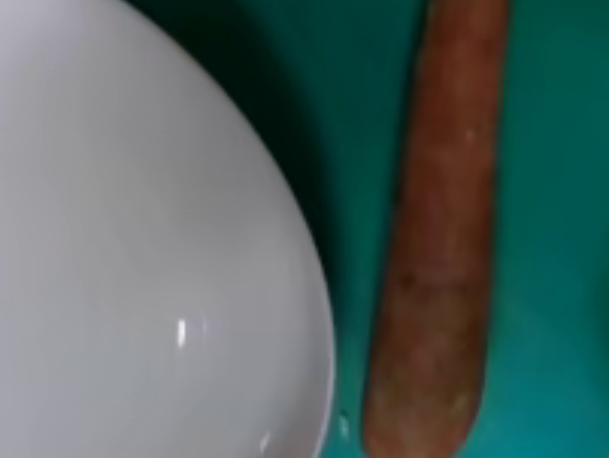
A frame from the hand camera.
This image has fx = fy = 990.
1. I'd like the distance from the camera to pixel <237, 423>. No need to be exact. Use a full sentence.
Pixel <237, 423> has a depth from the camera of 26 cm.
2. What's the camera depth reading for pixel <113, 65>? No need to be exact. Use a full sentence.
Relative to the camera, pixel <113, 65> sits at a depth of 22 cm.
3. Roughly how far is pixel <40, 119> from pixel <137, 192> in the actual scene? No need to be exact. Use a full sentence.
Taking depth into account, pixel <40, 119> and pixel <137, 192> are 3 cm apart.
